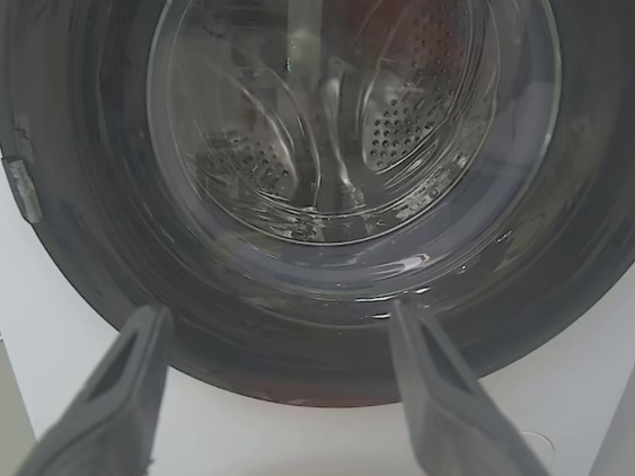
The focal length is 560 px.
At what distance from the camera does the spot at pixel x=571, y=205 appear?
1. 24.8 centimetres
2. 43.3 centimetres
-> 2
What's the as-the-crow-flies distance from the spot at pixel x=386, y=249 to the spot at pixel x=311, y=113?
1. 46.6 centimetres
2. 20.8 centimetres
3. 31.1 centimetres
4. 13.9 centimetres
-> 4
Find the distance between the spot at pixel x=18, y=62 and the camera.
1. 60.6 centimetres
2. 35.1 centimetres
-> 2
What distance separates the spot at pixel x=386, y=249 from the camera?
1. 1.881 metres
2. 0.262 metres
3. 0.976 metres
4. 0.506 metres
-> 4
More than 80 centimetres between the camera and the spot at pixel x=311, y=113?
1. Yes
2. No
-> 2
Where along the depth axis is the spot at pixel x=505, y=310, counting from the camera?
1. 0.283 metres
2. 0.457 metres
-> 2
